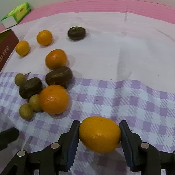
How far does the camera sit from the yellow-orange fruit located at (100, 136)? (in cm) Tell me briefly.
9.4 centimetres from the camera.

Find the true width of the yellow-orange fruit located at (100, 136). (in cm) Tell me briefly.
That'd be about 3.9 centimetres.

